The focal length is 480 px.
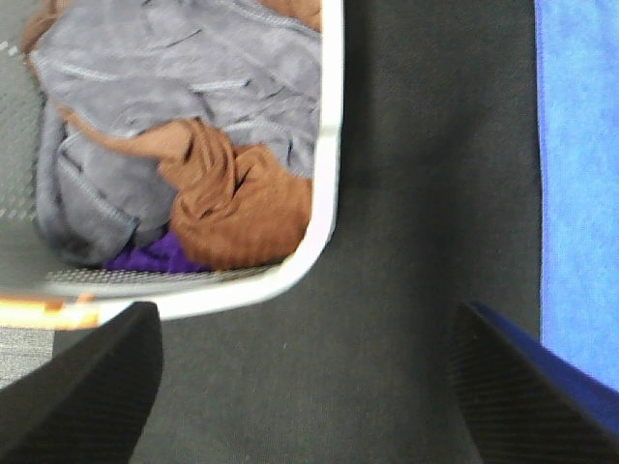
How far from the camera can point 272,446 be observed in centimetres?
40.8

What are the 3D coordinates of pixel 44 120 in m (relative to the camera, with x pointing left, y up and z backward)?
(0.219, 0.075, -0.402)

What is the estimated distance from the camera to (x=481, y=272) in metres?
0.397

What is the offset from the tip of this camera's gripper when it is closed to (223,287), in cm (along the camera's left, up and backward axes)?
(4.0, -0.5, -10.9)

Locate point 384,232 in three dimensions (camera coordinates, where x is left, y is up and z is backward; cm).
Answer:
(-6.6, -1.9, -41.0)

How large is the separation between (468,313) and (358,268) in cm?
30.2

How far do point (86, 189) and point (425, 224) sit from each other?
275mm

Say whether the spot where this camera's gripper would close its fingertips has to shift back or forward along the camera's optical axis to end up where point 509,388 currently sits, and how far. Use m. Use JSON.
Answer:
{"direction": "back", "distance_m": 0.028}

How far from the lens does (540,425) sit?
0.267ft

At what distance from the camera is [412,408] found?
0.395m

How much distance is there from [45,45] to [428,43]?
1.050 ft

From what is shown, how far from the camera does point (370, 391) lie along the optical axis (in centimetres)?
40.1

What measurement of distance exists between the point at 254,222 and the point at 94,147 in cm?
14.3

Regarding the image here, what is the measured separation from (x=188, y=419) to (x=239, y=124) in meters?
0.260

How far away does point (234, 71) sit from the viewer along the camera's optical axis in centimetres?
40.0

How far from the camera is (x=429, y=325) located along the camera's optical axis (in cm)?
39.9

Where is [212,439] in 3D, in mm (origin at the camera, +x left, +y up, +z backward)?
(82, -197, -416)

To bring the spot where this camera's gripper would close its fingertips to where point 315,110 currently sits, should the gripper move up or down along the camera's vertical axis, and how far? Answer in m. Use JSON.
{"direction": "up", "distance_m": 0.113}

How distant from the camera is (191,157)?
391 millimetres

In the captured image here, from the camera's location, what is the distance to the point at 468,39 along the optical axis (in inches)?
16.28

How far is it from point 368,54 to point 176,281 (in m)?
0.258

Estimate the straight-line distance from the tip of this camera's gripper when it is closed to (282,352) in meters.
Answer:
0.308
